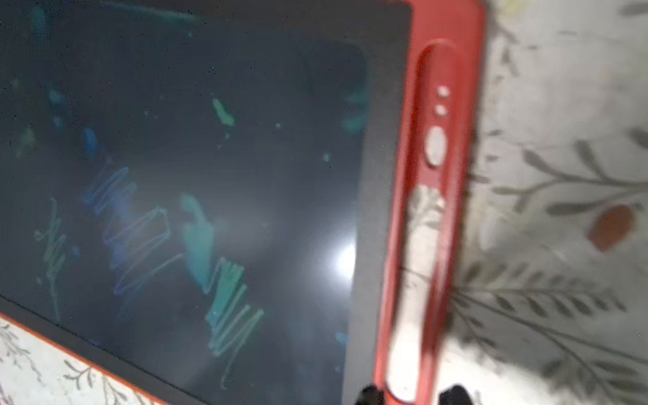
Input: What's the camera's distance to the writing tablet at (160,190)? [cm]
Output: Approximately 14.4 cm
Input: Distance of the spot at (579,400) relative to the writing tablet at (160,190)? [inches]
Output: Approximately 5.1 in
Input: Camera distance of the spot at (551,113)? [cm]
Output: Approximately 7.8 cm
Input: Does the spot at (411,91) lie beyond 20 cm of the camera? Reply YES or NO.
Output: NO
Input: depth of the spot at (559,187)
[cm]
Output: Approximately 8.1 cm
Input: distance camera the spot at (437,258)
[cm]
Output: Approximately 10.0 cm
